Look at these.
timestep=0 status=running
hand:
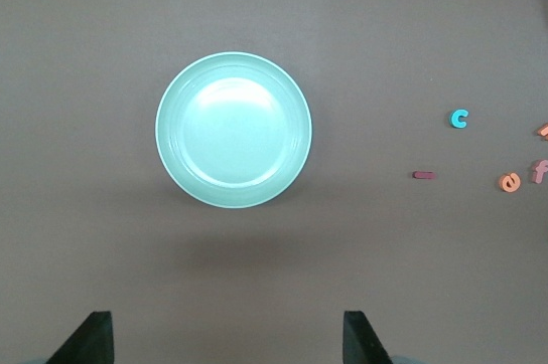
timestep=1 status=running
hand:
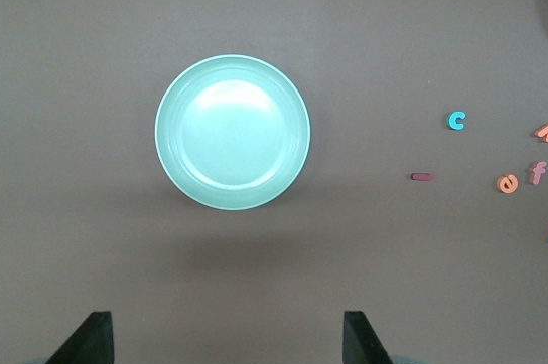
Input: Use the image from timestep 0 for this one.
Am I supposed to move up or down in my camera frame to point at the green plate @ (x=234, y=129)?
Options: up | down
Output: up
